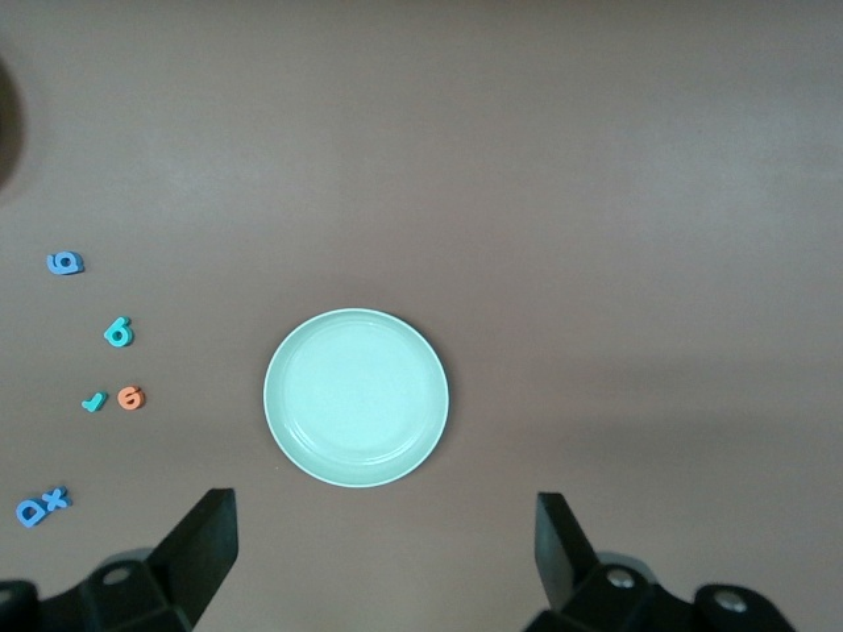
Operator: For the next grasp on the blue plate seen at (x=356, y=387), shift left or shift right?
A) left
B) right
Robot: A
Operator: How far does the TCP still need to travel forward to reach the level of the blue plate?
A) 0.397 m
B) 0.227 m
Robot: A
